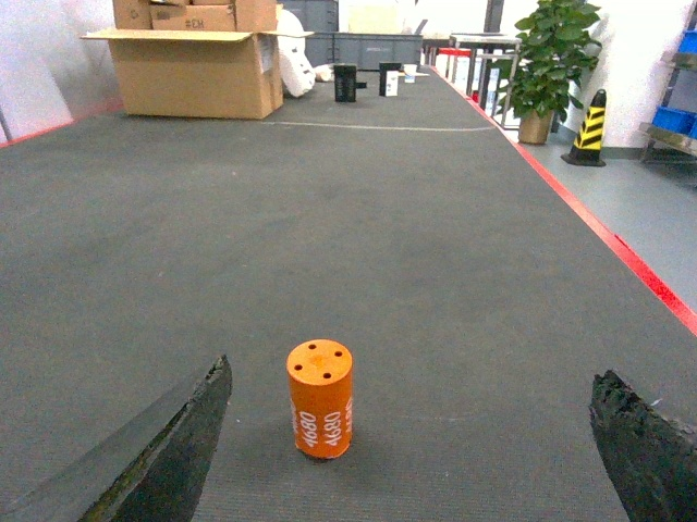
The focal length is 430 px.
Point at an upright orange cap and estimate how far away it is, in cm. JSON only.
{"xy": [320, 397], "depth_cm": 28.9}
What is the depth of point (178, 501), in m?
0.077
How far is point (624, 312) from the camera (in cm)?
50.1
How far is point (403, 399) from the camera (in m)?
0.378
